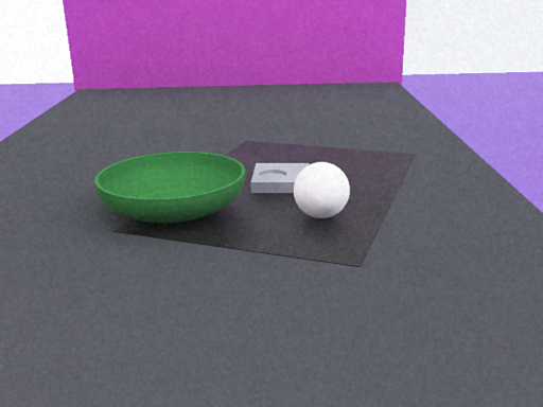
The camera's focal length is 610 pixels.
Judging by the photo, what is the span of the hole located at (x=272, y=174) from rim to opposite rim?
39 millimeters.

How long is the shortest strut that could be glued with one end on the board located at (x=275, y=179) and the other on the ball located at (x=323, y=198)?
51 millimeters.

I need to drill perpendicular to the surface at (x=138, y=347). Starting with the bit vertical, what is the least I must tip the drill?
0 degrees.

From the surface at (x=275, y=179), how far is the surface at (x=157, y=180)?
158 millimeters.

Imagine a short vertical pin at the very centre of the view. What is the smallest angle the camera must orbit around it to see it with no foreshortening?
21 degrees.

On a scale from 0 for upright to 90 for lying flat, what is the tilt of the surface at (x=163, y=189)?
65 degrees.

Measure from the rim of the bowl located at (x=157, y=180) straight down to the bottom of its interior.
45 millimeters.

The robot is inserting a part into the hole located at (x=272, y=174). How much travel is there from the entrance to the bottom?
5 millimeters.

